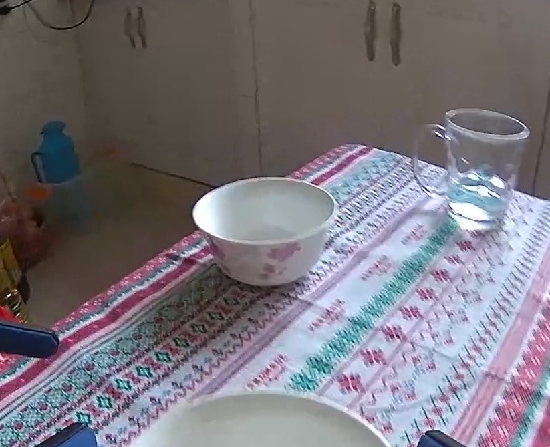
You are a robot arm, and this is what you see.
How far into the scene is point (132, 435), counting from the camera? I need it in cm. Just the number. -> 26.9
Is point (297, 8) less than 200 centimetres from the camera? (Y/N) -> Y
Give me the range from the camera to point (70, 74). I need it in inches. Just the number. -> 67.5
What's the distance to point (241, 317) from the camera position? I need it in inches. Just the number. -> 14.2
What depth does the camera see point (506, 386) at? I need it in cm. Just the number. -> 28.4
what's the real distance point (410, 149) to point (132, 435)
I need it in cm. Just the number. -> 99.1
